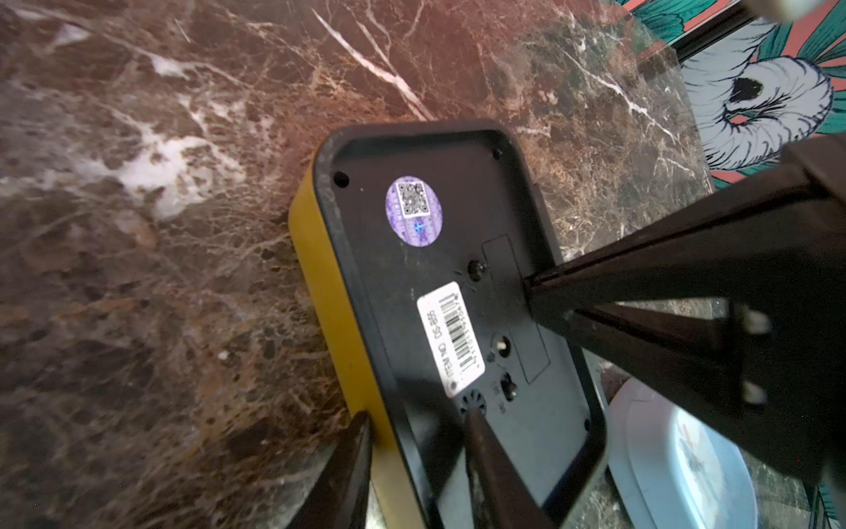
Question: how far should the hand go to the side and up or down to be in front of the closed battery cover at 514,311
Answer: right 4.0 centimeters / up 1.5 centimeters

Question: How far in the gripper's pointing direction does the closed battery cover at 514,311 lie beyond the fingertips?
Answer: about 3.6 centimeters

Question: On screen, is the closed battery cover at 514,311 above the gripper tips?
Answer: yes

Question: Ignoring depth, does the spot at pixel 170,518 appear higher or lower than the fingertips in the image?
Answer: lower

